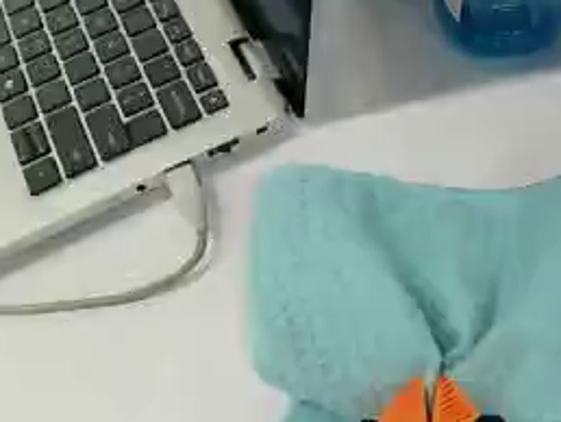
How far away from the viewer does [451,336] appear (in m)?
0.194

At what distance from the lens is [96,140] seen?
298 millimetres

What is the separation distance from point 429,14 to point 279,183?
0.476 ft

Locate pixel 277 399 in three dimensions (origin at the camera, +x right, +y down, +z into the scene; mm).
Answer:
(-2, 79, 217)

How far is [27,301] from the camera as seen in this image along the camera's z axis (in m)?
0.273

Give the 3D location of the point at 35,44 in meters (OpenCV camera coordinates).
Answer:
(-0.124, -0.084, 0.342)

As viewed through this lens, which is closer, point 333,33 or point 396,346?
point 396,346

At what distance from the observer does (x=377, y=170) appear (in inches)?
10.28

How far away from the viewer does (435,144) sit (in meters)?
0.259

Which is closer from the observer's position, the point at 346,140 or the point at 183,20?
the point at 346,140

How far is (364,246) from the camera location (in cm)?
21.3

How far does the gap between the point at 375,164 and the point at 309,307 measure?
3.56 inches

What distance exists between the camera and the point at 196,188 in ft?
0.905

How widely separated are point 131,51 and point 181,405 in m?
0.193

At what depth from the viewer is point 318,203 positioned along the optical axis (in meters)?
0.227

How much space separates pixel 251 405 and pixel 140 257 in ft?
0.300

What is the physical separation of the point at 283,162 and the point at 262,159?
11 millimetres

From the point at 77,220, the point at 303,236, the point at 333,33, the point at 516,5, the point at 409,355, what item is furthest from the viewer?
the point at 333,33

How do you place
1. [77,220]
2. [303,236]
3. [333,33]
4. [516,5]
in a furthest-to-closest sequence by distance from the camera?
[333,33], [77,220], [516,5], [303,236]

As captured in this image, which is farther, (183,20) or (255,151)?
(183,20)

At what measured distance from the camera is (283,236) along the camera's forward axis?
225 millimetres

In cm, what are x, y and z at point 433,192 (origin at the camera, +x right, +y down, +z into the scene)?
(6.6, -0.9, 22.5)

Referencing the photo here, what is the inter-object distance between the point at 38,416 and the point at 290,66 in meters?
0.194
